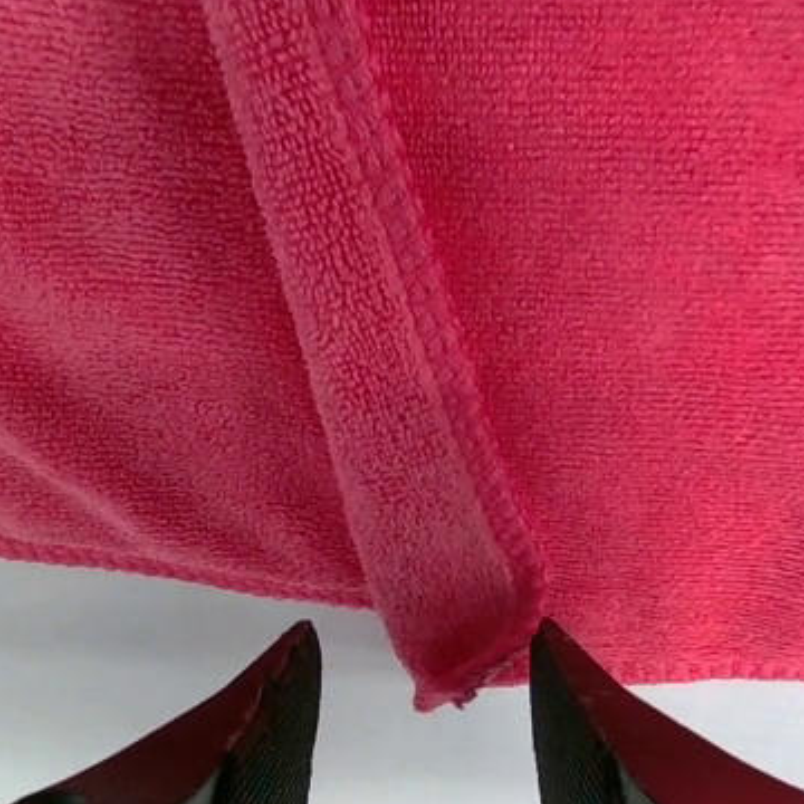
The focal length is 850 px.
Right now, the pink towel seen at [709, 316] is 7 centimetres from the gripper tips.
